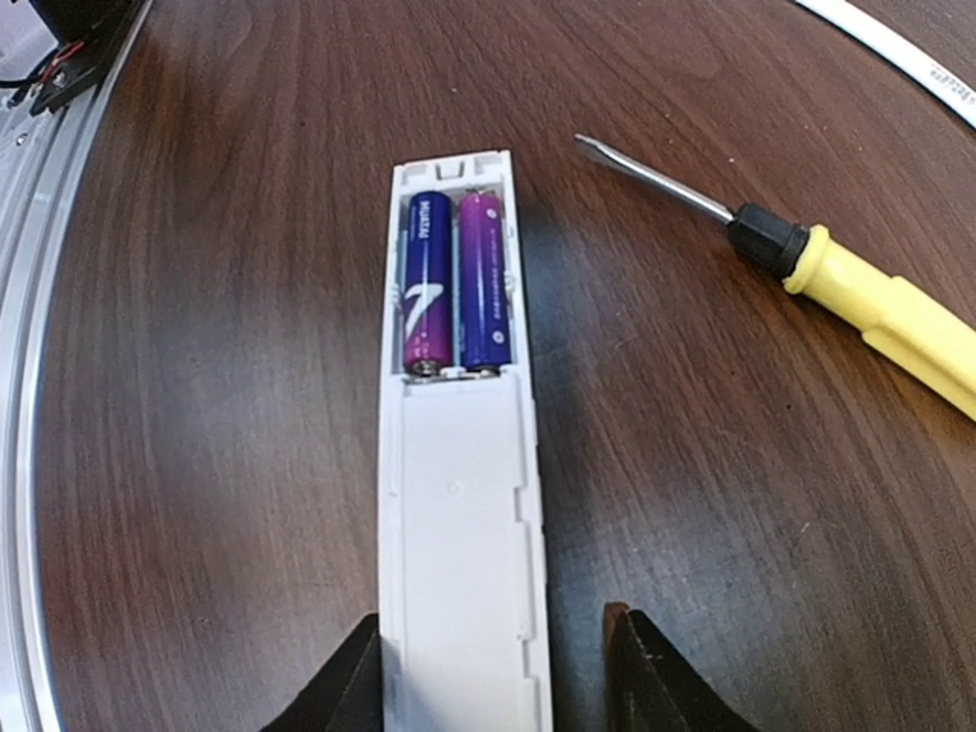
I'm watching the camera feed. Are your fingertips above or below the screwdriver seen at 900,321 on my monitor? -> below
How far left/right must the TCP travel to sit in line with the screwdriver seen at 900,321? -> right 10 centimetres
